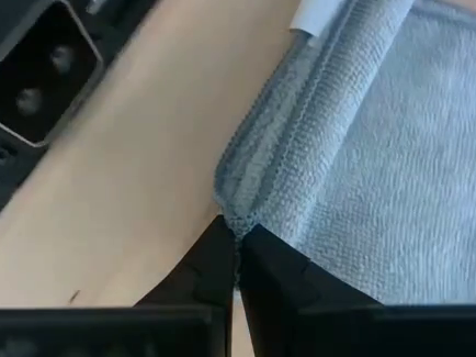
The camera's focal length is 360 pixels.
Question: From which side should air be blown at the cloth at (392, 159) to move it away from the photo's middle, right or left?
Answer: Left.

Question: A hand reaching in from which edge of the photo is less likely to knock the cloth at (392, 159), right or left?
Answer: Left.

